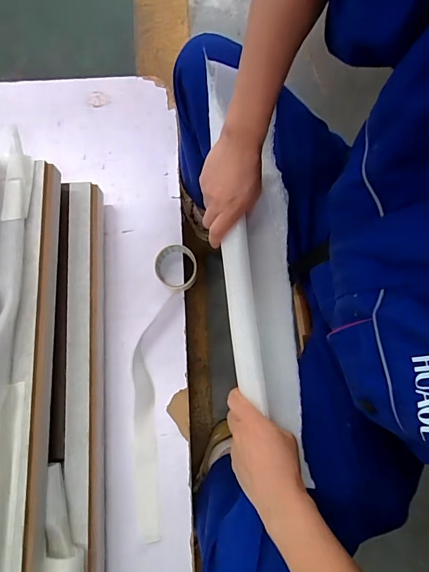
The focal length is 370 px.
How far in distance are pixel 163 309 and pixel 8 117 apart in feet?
1.70

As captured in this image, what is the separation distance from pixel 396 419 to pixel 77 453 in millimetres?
546

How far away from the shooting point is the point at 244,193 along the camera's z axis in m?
0.46

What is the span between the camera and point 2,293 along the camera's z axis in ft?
1.80

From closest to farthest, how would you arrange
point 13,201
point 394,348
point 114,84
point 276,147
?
point 394,348, point 276,147, point 13,201, point 114,84

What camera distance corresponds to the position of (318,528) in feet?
1.14

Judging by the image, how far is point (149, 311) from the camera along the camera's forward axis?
0.73 meters

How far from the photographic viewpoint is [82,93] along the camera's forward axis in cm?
81.2

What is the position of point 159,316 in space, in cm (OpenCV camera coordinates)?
(-10.7, 5.9, 72.5)

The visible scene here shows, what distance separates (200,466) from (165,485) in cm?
15.7

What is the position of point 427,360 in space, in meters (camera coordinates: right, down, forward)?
(0.148, 0.052, 0.258)

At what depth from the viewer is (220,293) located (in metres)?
0.93

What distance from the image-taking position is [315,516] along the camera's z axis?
357mm

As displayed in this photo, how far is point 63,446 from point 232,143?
0.54 m

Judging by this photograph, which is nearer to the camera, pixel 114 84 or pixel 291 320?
pixel 291 320

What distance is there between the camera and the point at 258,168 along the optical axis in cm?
45.9

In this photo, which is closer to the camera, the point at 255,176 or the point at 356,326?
the point at 356,326

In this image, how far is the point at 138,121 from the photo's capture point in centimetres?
80.8

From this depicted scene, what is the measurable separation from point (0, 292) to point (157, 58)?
0.83 metres

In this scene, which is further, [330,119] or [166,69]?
[330,119]

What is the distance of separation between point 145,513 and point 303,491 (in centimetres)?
43.6

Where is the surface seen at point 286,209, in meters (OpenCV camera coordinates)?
(0.094, -0.101, 0.489)

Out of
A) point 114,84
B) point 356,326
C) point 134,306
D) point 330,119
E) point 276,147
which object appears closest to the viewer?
point 356,326
